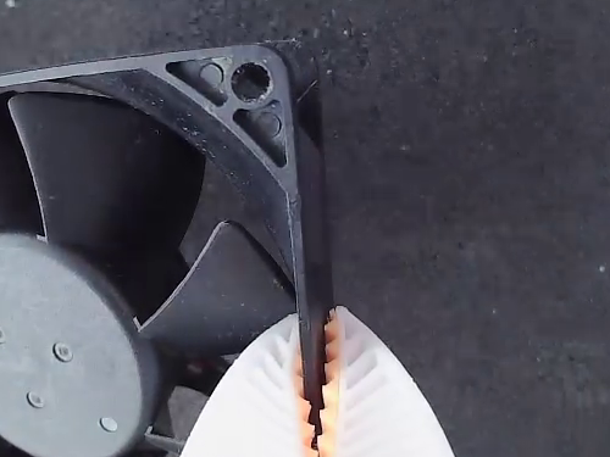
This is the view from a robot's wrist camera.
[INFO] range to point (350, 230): 18.2 cm
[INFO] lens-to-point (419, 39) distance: 16.4 cm
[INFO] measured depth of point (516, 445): 19.5 cm
